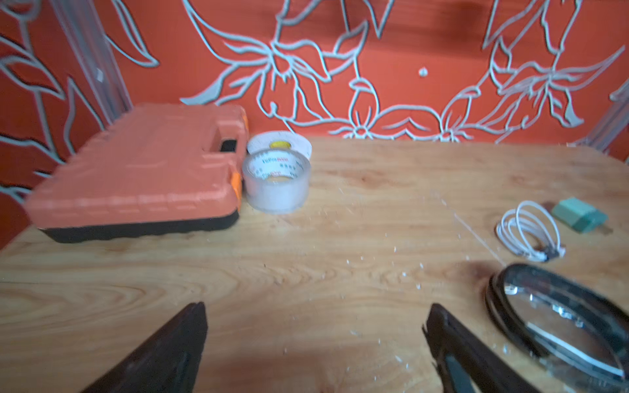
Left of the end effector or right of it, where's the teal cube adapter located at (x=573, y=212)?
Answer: Right.
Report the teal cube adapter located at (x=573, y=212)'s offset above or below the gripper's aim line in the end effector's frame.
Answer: Down: 3.5 in.
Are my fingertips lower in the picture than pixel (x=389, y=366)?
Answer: No.
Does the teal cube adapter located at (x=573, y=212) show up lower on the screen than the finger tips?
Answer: No.
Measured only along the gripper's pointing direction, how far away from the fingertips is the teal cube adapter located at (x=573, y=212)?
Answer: Roughly 8.5 in.
